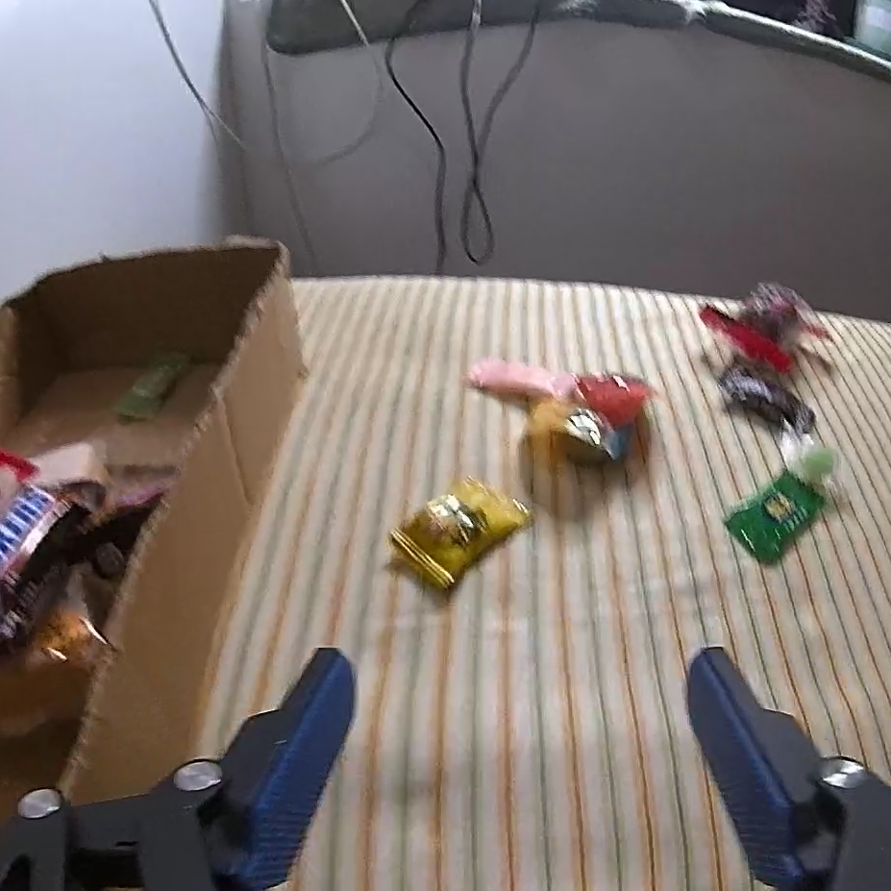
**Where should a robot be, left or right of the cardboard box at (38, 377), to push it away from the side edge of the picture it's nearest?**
Left

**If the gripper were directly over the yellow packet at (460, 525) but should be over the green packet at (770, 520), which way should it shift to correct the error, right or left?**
Right

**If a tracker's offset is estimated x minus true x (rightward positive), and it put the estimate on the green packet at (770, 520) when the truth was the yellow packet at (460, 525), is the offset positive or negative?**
Positive

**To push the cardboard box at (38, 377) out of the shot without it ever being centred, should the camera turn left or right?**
Right

